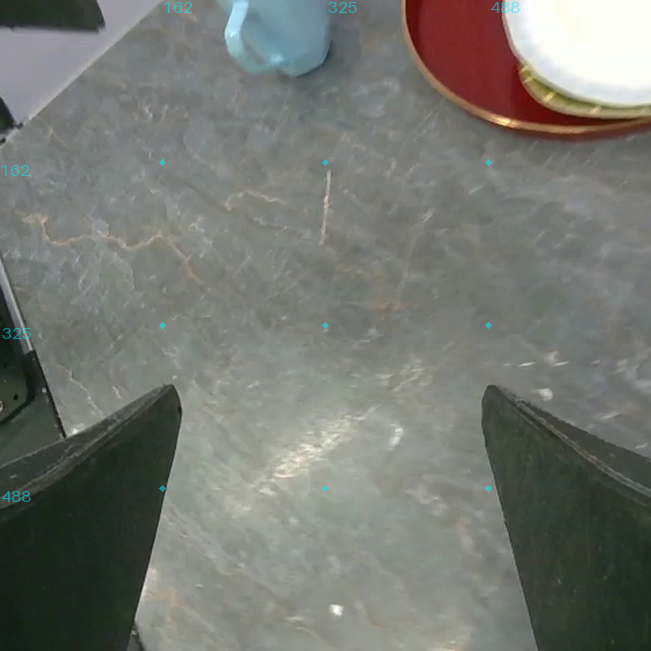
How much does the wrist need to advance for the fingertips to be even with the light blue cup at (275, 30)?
The light blue cup at (275, 30) is 390 mm ahead.
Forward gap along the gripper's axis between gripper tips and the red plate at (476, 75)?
I'd say 356 mm.
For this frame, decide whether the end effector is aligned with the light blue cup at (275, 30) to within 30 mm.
nope
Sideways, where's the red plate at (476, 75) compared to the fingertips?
Best guess: 118 mm right.
